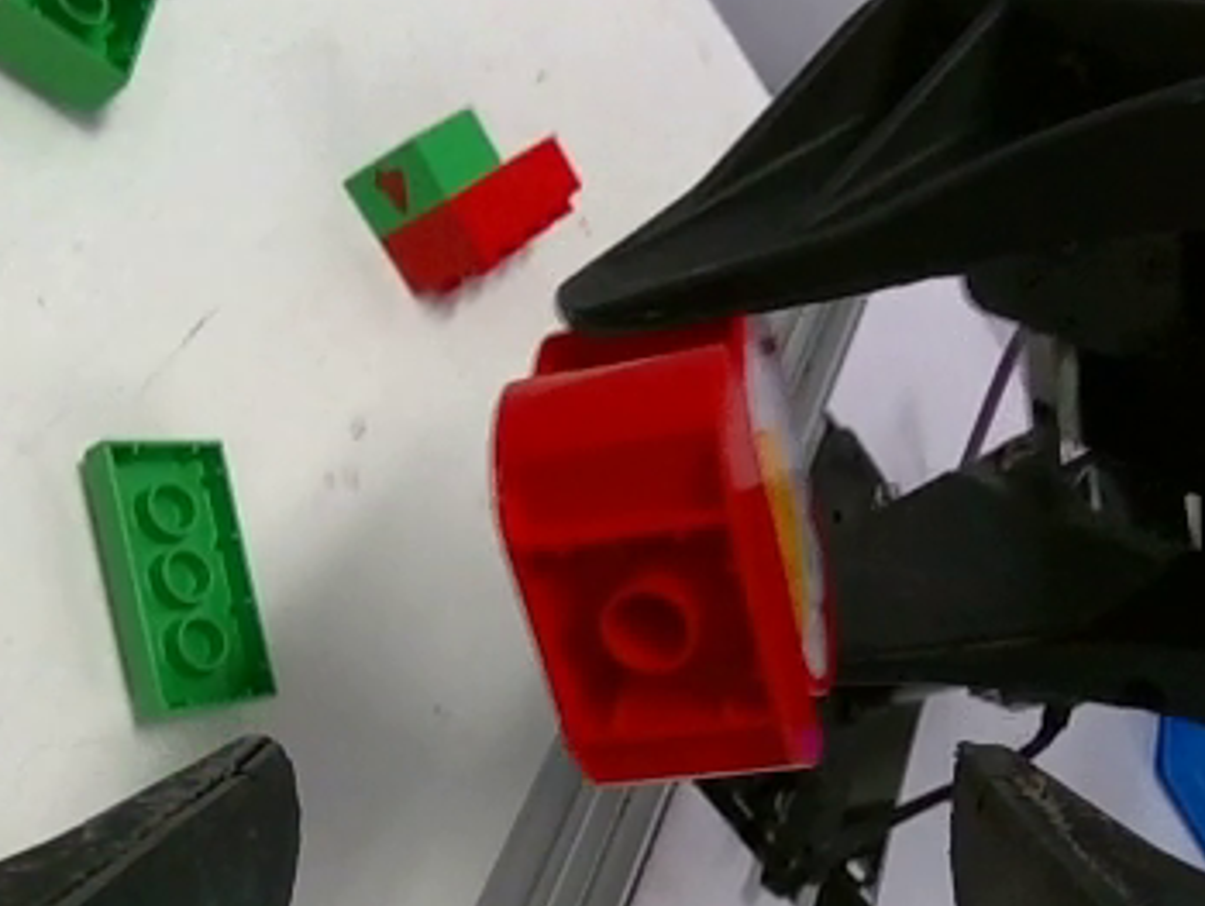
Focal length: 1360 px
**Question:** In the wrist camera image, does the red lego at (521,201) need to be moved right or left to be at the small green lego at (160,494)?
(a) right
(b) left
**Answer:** (b) left

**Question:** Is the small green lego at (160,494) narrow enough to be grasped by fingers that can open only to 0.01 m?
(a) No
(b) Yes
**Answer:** (a) No

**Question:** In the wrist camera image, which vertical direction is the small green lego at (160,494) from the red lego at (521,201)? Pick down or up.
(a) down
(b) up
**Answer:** (a) down

